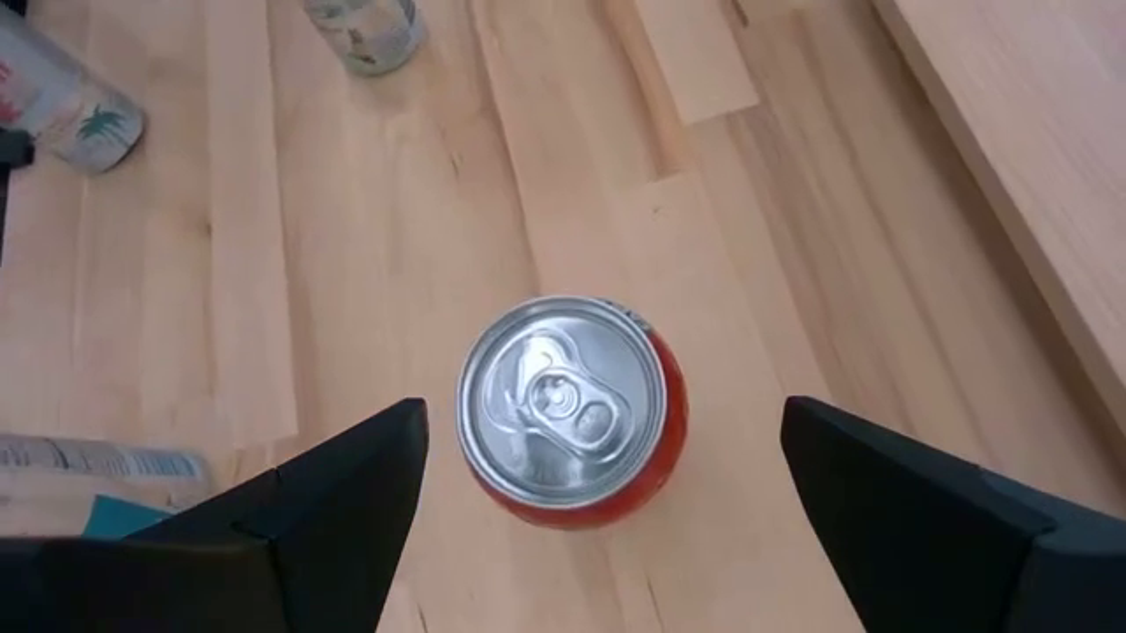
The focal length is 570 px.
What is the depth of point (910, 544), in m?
0.075
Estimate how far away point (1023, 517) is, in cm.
6.2
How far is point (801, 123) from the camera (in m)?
0.289
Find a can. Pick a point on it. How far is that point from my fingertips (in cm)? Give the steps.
Where the fingertips would meet: at (614, 416), depth: about 10.9 cm
Can: at (572, 394), depth: about 14.2 cm
Forward = object depth - fingertip depth = 14.2 - 10.9 = 3.3 cm
Right of the fingertips: about -0.7 cm
Down from the fingertips: about 0.0 cm
Straight-line distance = sqrt(forward^2 + right^2 + down^2) = sqrt(3.3^2 + (-0.7)^2 + 0.0^2) = 3.4 cm
